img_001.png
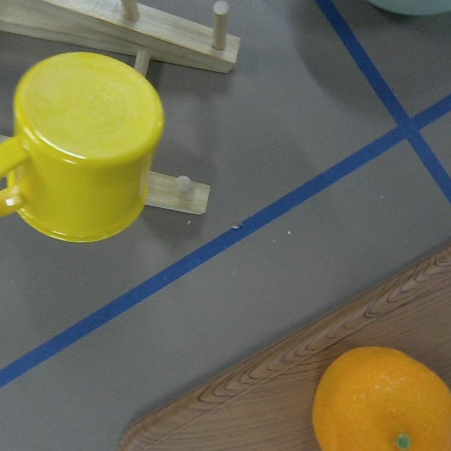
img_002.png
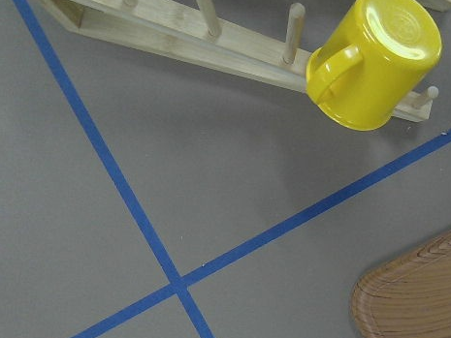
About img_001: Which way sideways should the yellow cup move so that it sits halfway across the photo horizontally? right
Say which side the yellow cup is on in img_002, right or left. right
